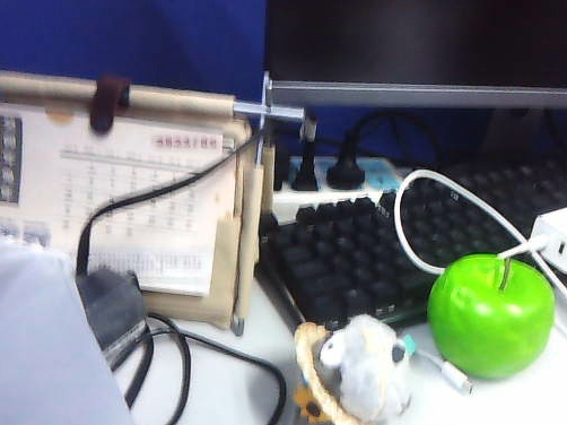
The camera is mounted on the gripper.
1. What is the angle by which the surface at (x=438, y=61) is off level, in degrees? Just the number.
86
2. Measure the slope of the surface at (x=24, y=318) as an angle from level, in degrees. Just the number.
17
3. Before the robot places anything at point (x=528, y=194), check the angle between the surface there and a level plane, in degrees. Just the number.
6
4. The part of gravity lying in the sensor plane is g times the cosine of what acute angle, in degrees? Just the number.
31
